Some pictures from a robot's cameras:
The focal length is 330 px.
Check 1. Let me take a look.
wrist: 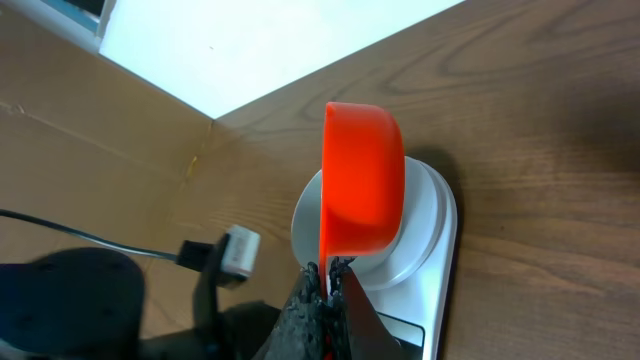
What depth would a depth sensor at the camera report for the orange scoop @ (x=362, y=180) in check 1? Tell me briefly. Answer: Around 91 mm.
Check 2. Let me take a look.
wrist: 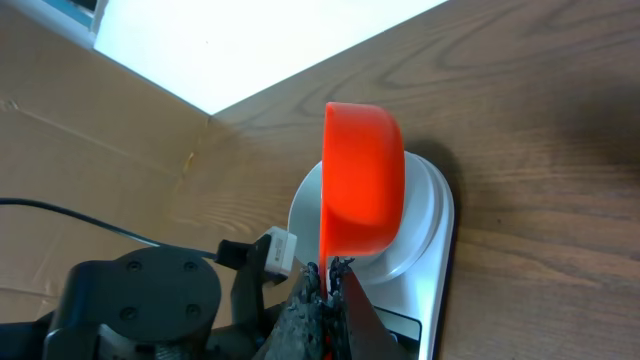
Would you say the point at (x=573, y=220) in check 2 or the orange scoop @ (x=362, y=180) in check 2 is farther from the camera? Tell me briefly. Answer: Farther: the point at (x=573, y=220) in check 2
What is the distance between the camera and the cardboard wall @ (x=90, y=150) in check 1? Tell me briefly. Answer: I'd estimate 834 mm.
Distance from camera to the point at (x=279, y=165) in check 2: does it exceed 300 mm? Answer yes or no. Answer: Yes.
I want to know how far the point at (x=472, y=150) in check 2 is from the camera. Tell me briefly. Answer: 316 mm, roughly.
